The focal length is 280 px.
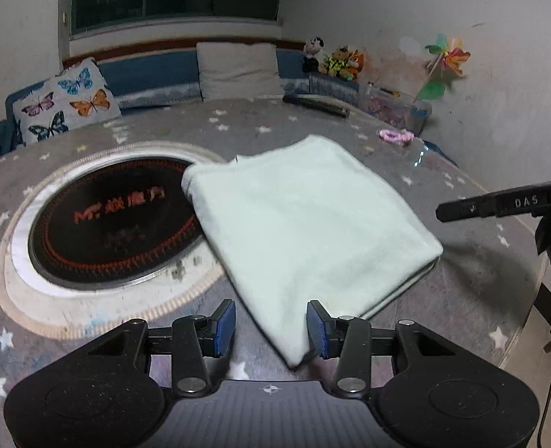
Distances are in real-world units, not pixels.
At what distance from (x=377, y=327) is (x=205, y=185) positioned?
19.5cm

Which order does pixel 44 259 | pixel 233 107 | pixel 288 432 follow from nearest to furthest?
pixel 288 432 < pixel 44 259 < pixel 233 107

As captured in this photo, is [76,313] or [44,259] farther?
[44,259]

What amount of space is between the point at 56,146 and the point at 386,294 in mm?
571

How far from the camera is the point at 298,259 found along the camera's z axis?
20.0 centimetres

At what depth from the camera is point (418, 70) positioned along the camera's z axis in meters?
1.397

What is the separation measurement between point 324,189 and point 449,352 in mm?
215

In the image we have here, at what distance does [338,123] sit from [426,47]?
1269 millimetres

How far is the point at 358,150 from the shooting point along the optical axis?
1.456ft

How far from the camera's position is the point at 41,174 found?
1.011 ft

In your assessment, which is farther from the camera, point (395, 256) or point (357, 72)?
point (357, 72)

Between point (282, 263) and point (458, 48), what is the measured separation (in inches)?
64.10

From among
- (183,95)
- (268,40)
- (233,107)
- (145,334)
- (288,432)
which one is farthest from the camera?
(268,40)

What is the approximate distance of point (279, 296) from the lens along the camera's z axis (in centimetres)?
17.8

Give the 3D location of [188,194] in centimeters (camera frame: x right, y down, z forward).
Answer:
(-8.8, -3.1, 26.7)

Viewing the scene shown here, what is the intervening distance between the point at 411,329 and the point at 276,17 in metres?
3.216

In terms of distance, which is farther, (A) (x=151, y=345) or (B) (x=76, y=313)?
(B) (x=76, y=313)

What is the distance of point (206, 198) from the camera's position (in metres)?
0.244

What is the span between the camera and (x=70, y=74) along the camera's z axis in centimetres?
109.8

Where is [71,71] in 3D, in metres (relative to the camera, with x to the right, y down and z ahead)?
(-1.195, -0.930, 1.103)

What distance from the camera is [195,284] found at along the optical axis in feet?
0.665

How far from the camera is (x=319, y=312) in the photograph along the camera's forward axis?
0.125m

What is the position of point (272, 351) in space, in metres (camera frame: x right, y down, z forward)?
(-0.002, 0.083, 0.166)
